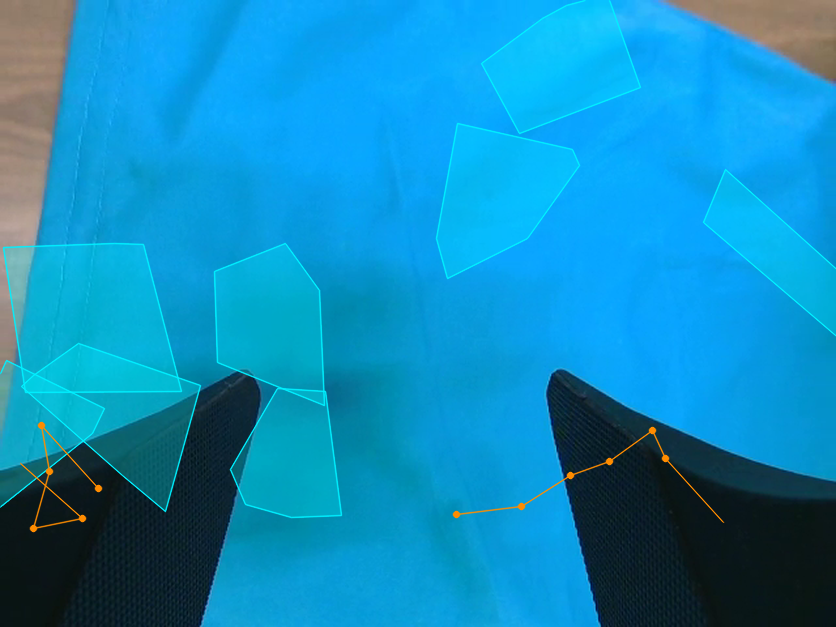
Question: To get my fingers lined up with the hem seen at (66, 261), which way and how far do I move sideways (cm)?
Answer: Left: 11.9 cm.

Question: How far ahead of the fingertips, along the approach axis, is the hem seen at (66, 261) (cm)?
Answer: About 4.9 cm.

